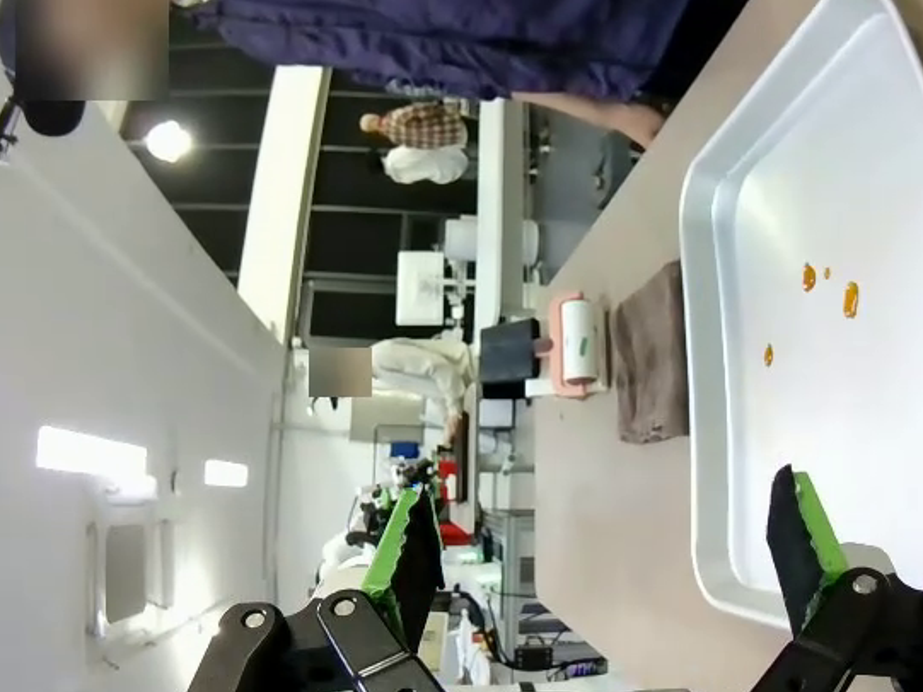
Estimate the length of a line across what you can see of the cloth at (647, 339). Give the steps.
Actual size: about 15.8 cm
Edge pixels: (644, 285), (654, 440)
Size in pixels = sqrt((654 - 644)^2 + (440 - 285)^2) = 155 px
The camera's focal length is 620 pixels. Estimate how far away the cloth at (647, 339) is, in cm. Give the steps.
Depth = focal length * actual size / size in pixels = 620 * 15.8 / 155 = 63.2 cm
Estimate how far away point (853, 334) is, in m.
0.312
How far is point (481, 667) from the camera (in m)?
2.221
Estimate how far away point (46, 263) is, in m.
2.125
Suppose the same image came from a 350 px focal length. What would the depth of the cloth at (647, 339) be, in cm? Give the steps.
Depth = focal length * actual size / size in pixels = 350 * 15.8 / 155 = 35.7 cm
